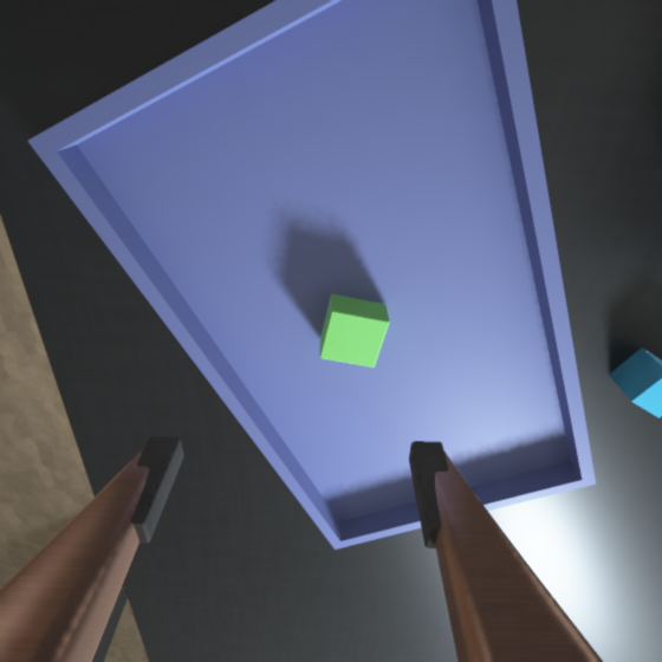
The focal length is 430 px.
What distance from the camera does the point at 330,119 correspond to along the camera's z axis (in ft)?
0.612

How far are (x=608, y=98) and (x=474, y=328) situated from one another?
0.120 metres

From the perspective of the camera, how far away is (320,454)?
29.8 centimetres

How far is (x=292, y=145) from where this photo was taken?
0.630ft

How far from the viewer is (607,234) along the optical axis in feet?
0.713

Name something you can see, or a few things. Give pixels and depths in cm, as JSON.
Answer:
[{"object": "tray", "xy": [355, 207], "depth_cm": 20.7}, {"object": "block", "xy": [354, 330], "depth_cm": 22.2}]

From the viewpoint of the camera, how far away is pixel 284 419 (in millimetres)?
280

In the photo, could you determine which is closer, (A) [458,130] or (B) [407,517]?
(A) [458,130]

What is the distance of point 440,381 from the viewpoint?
0.264 m

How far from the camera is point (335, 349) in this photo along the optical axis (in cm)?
22.8

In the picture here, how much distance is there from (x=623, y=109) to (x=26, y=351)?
1.663 m

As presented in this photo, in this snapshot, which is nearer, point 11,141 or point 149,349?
point 11,141

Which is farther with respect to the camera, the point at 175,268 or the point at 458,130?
the point at 175,268

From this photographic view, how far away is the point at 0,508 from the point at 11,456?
36.6 cm

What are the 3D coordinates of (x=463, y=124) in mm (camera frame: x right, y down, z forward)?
(58, -90, 188)

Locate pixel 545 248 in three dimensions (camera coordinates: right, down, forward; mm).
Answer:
(100, -38, 201)

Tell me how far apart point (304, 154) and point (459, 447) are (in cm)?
21.3

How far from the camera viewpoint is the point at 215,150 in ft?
0.633
